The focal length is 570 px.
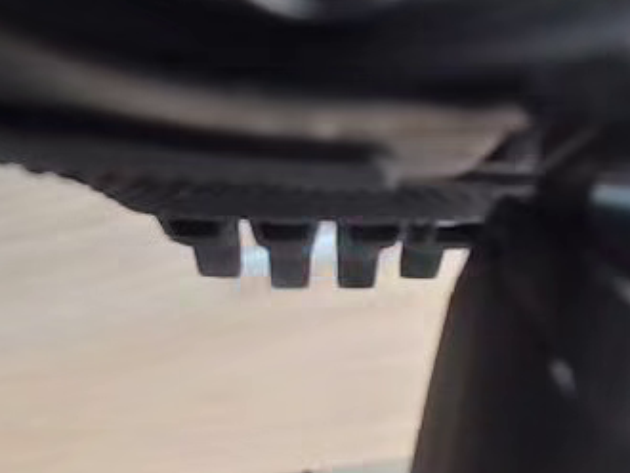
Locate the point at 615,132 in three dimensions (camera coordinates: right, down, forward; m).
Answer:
(0.026, -0.009, 0.050)

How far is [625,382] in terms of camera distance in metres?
0.044

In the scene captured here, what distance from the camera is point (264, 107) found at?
1.97 inches

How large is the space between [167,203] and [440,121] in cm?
4.2

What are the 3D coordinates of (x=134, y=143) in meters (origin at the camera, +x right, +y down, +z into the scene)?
(-0.016, -0.008, 0.052)

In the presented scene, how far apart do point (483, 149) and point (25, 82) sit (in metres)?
0.039

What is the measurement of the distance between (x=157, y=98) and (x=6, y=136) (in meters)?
0.015

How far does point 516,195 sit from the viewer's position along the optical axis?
0.177ft

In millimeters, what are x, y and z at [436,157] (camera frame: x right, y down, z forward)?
(11, -7, 52)

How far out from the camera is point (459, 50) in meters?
0.050

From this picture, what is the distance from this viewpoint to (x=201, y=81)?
48 mm

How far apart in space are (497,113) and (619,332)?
2.1cm

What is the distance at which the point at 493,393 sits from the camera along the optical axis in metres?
0.050

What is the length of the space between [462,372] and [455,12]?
3.3 centimetres

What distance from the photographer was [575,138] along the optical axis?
0.051 metres

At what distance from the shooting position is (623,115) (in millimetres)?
50

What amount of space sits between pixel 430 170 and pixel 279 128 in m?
0.014

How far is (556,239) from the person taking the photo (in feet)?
0.158
